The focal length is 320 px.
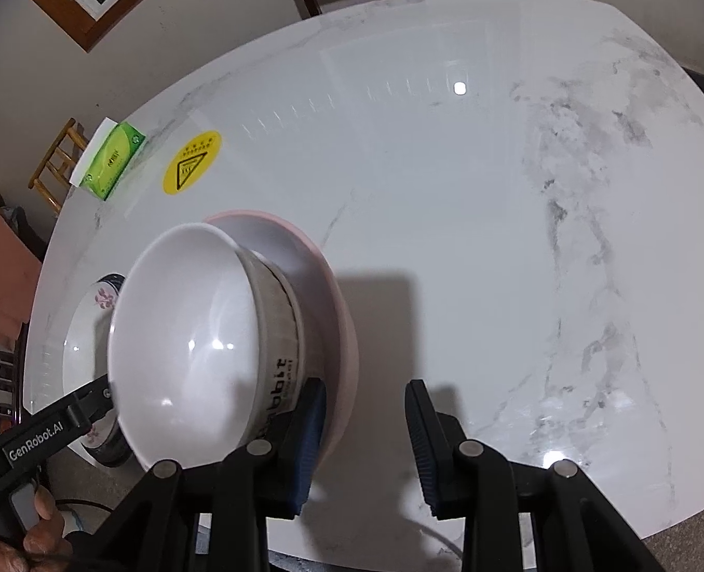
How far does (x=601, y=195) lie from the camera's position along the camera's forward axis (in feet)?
0.568

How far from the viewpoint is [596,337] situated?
0.487ft

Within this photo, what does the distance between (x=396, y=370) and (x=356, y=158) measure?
0.170 meters

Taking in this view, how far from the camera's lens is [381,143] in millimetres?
246

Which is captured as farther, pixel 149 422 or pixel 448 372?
pixel 448 372

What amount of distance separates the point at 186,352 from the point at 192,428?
0.141 ft

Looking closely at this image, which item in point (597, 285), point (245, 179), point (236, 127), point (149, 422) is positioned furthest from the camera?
point (236, 127)

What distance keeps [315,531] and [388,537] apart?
1.90 inches

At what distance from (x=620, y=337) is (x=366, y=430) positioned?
0.555 ft

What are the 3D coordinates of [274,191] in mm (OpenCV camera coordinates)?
(-68, -83, 266)

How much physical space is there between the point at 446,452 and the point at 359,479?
0.120 meters

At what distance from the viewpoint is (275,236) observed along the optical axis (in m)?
0.143

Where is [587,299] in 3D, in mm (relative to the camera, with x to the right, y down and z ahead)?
(145, 7, 157)

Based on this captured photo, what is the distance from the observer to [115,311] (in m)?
0.138

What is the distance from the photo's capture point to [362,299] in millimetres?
205

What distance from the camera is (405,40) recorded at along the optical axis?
302 mm

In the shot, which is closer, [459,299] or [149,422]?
[149,422]

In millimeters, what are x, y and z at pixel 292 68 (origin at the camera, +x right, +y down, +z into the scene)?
(-82, -290, 347)

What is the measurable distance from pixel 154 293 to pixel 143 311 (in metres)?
0.012

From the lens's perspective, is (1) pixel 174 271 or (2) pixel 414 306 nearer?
(1) pixel 174 271

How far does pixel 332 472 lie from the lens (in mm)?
173

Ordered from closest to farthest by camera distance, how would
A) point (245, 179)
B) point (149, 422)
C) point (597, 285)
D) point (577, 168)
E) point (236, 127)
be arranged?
point (149, 422) → point (597, 285) → point (577, 168) → point (245, 179) → point (236, 127)

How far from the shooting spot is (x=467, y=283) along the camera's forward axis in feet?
0.613
